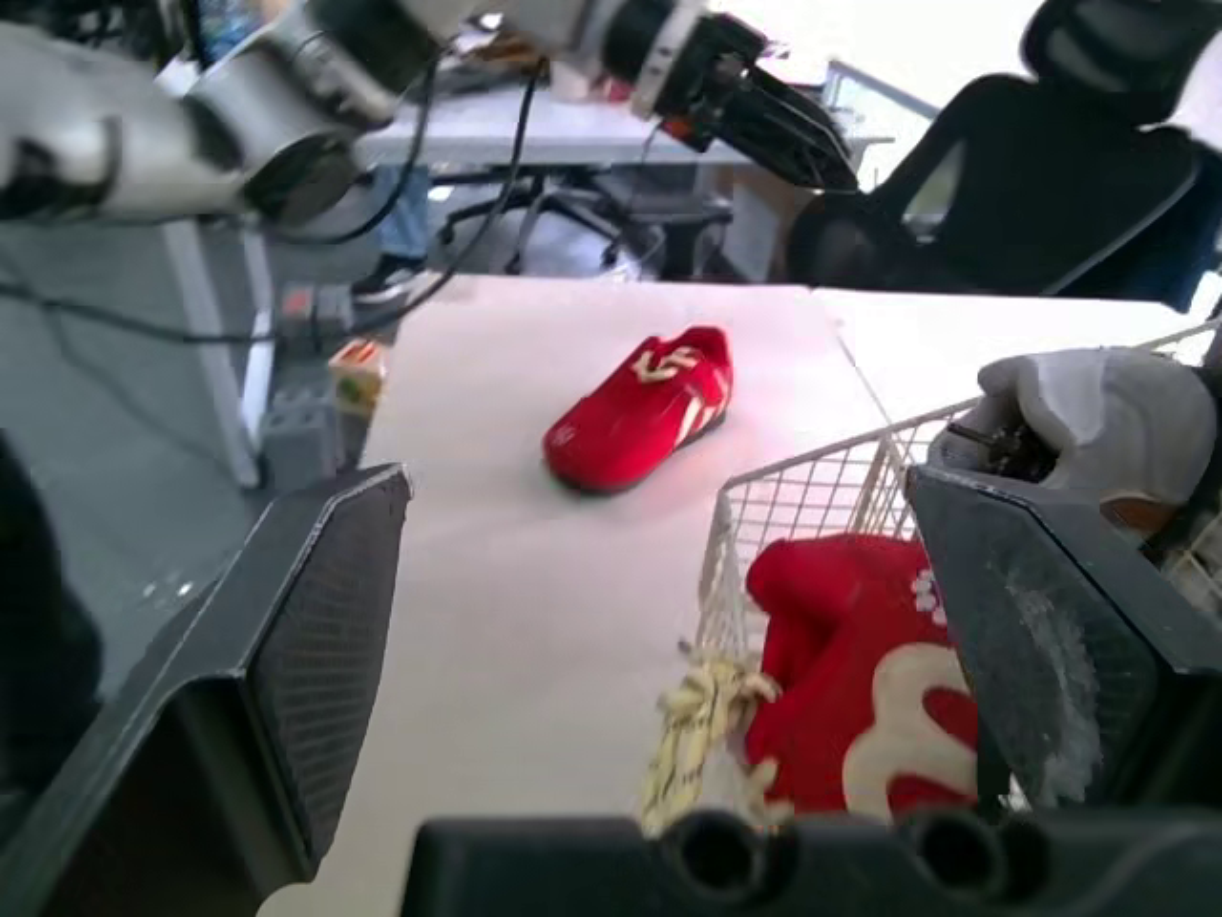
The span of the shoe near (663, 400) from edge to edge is 0.07 meters.
